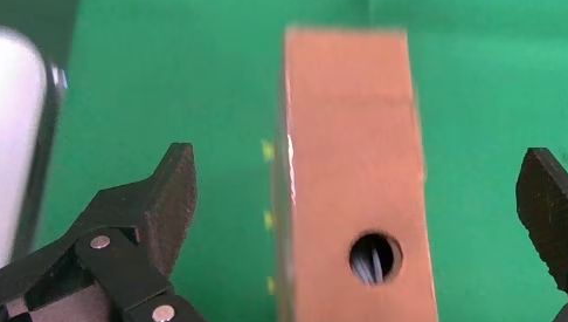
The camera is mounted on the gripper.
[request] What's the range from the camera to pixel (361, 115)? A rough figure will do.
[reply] 19 cm.
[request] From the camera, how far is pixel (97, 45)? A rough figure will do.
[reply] 46 cm.
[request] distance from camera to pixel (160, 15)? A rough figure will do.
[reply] 46 cm.
